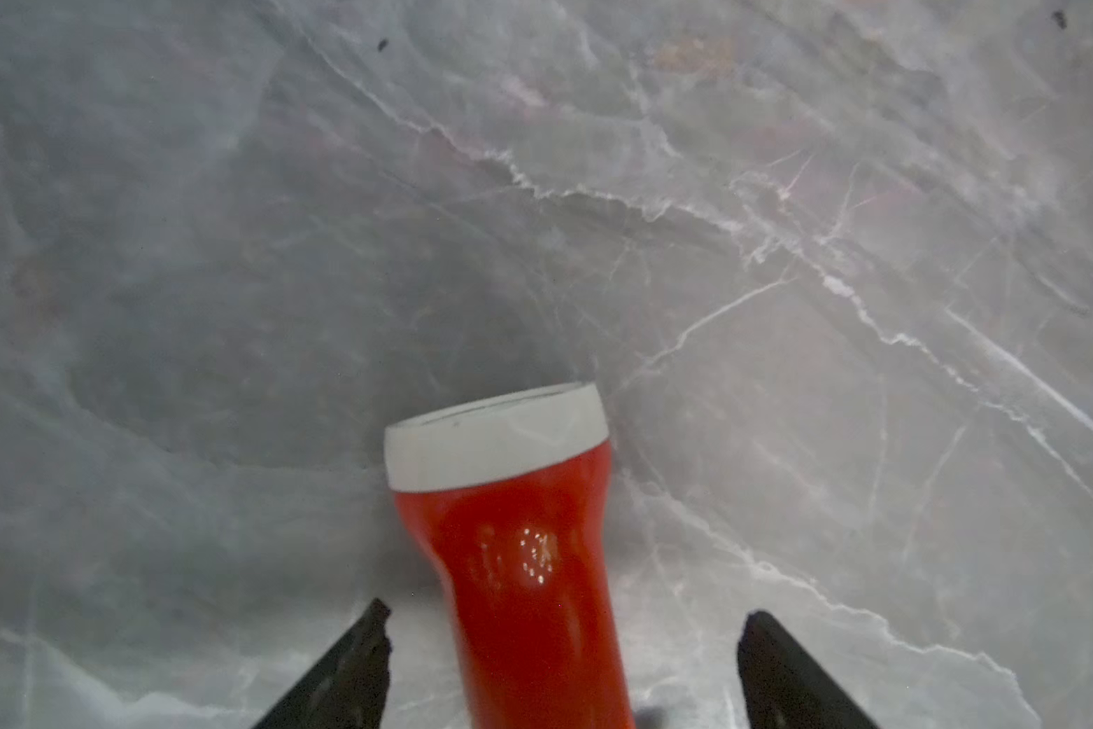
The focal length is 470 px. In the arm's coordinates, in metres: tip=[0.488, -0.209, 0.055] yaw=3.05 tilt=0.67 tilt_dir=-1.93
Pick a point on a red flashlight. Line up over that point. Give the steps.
Red flashlight: pixel (529, 566)
Spot straight below the gripper: (573, 632)
Offset right in the picture ≈ -0.009 m
Offset up in the picture ≈ 0.012 m
Picture right, in the arm's axes = (cos(yaw), sin(yaw)) = (cos(3.05), sin(3.05)) = (-0.996, 0.091)
Picture up, in the arm's axes = (-sin(yaw), cos(yaw)) = (-0.091, -0.996)
Move = offset right × picture right + offset up × picture up = -0.009 × (-0.996, 0.091) + 0.012 × (-0.091, -0.996) = (0.008, -0.013) m
Goal = tip + move = (0.488, -0.209) + (0.008, -0.013) = (0.496, -0.222) m
Distance to move = √(0.008² + (-0.013)²) = 0.015 m
Lined up to begin with (within 0.02 m)? 0.015 < 0.02, so yes
